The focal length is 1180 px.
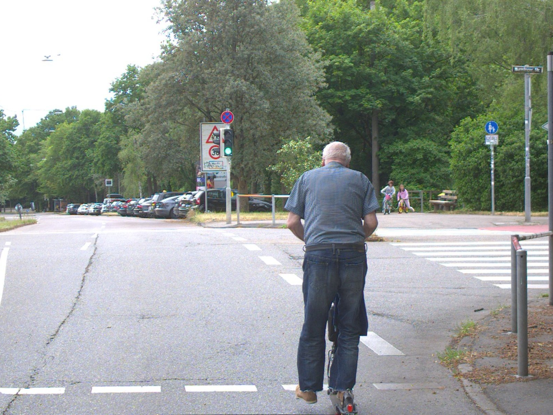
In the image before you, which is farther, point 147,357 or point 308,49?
point 308,49

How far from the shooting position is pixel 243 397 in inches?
335

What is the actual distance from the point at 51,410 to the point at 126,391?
80 cm

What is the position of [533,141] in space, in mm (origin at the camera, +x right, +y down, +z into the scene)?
(8201, -2087, 37971)

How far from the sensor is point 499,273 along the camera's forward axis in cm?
1872

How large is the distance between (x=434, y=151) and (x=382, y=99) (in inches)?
133

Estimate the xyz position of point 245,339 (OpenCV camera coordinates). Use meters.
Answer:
(-0.30, 1.27, 11.42)

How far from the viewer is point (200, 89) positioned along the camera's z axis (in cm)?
4652

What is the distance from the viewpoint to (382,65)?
56.7 metres

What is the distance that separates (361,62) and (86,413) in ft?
157

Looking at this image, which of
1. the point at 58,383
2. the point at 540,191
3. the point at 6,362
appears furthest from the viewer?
the point at 540,191

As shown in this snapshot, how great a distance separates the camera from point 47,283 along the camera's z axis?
1660 centimetres

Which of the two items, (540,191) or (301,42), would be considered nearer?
(540,191)

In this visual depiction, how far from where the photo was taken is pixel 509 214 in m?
37.5

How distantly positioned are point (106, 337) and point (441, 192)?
43282 mm

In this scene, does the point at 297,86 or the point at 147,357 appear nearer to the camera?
the point at 147,357

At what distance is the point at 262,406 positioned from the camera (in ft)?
27.0

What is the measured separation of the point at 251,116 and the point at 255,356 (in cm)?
3544

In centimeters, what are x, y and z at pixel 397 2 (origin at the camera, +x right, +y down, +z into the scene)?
(661, -1113, 6492)

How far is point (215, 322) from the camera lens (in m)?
12.9

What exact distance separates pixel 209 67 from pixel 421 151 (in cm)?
1274

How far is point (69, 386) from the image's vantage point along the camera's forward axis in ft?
29.2

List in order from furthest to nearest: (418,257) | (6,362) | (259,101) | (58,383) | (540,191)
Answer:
(259,101), (540,191), (418,257), (6,362), (58,383)
